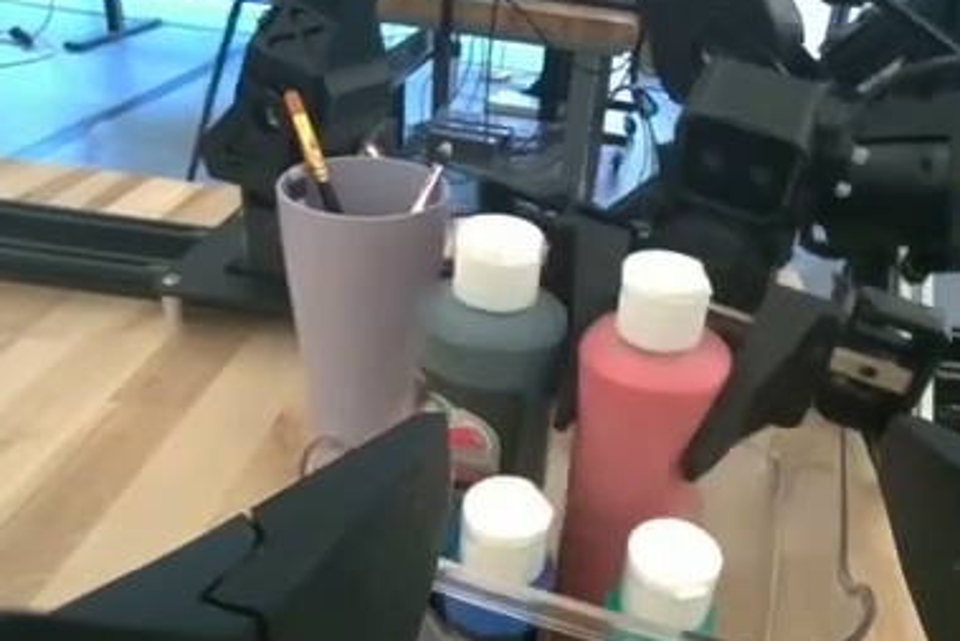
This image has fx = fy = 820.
What about the grey paint bottle located at (490,317), within 40 centimeters of the jaw tips? Format: JSON
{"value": true}
distance from fingertips to the pink-red bottle located at (652,358)? Give it in centimeters. Format: JSON
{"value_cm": 13.5}
